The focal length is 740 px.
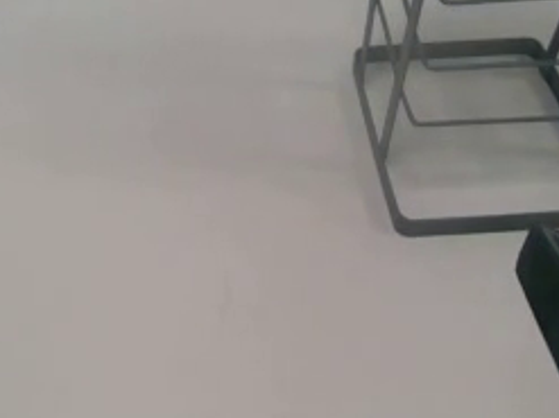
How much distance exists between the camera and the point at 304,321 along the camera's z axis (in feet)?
1.14

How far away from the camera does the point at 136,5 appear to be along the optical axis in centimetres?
55.0

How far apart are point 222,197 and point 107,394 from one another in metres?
0.13

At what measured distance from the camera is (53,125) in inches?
17.59

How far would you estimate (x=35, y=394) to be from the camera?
311 mm

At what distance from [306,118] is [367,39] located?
0.08 m

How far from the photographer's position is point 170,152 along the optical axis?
43.0 centimetres

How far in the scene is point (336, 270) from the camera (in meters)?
0.37

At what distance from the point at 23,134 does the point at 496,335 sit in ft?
0.95

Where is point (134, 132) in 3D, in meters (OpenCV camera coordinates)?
(-0.088, -0.046, 0.443)

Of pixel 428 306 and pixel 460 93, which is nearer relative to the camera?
pixel 428 306

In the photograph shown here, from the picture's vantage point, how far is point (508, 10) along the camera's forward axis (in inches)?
21.90

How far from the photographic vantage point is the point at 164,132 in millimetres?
444

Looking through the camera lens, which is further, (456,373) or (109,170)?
(109,170)

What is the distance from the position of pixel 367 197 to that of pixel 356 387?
121 millimetres

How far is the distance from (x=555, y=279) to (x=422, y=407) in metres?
0.21

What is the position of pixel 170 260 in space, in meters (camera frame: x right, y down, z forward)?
(-0.056, 0.026, 0.369)

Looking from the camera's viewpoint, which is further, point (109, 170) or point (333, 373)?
point (109, 170)

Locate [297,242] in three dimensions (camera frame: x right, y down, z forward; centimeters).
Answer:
(0.8, 1.8, 38.2)

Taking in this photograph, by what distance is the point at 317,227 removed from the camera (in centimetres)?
39.0

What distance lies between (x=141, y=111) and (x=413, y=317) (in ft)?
0.70
